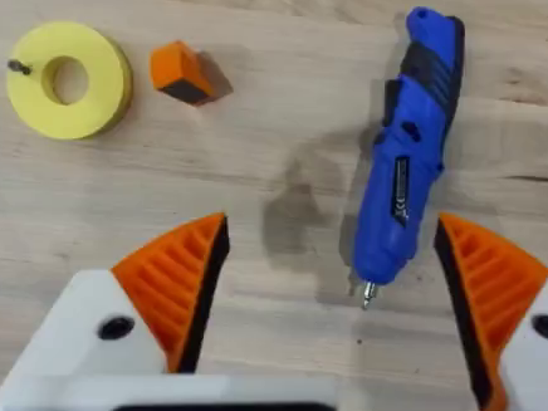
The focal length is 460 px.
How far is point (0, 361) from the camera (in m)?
0.38
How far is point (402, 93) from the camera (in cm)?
33.3
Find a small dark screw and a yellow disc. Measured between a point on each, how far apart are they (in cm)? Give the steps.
Small dark screw: pixel (16, 65), depth ≈ 33.4 cm
Yellow disc: pixel (58, 40), depth ≈ 34.6 cm
Gap across the image ≈ 3.2 cm
Depth gap = 34.6 − 33.4 = 1.2 cm
Distance = √(gap across the image² + depth gap²) = √(3.2² + 1.2²) = 3.4 cm
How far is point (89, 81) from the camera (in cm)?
34.9
